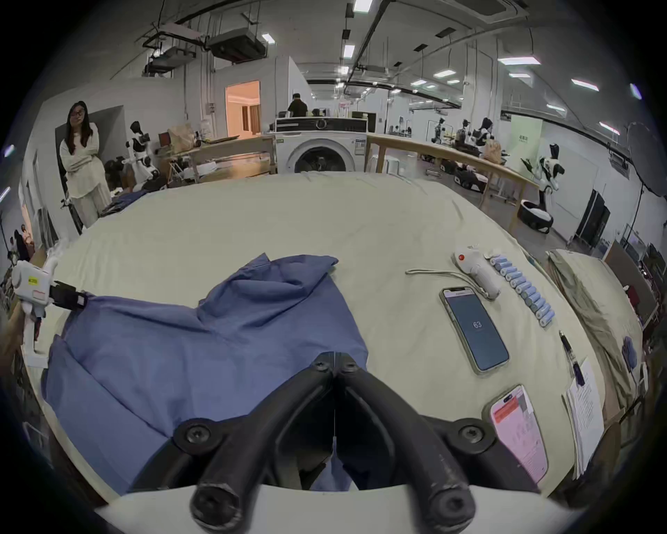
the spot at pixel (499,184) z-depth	326.6 cm
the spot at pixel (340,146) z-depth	110.8 cm
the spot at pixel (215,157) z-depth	118.7 cm
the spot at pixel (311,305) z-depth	25.4 cm
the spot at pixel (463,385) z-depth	17.4 cm
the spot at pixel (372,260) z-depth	34.4 cm
